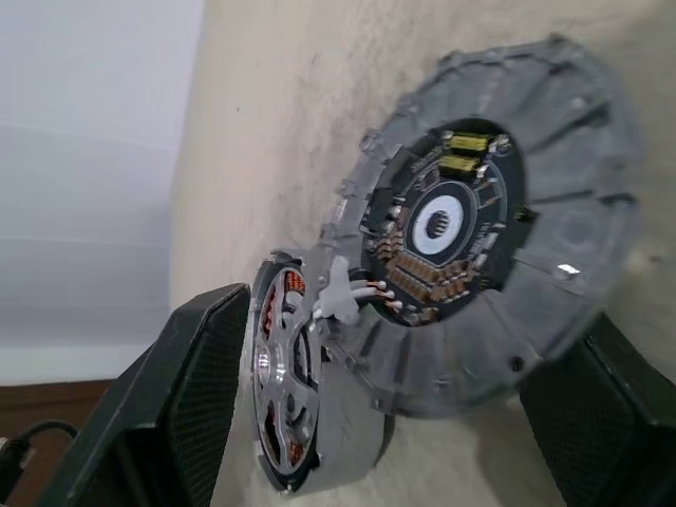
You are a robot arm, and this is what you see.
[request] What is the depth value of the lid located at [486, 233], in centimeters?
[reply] Roughly 8.5cm.
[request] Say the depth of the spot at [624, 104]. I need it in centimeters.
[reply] Depth: 6.7cm.
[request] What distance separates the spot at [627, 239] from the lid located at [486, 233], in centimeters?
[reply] Close to 2.6cm.
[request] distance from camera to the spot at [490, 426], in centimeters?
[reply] 10.0cm, roughly.
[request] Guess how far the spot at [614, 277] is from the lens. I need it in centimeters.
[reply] The depth is 6.4cm.
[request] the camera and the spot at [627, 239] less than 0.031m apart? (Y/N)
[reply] N.
